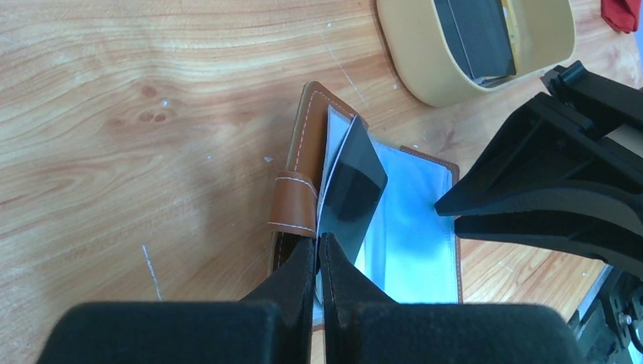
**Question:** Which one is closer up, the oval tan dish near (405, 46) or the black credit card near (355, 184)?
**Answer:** The black credit card.

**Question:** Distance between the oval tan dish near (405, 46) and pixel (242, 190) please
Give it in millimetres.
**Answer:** 128 millimetres.

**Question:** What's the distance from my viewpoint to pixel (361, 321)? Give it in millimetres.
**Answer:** 34 millimetres.

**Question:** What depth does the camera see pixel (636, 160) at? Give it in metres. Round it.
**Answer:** 0.13 metres.

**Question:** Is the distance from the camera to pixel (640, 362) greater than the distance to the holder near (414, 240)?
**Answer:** Yes.

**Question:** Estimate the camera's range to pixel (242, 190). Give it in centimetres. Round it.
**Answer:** 17 centimetres.

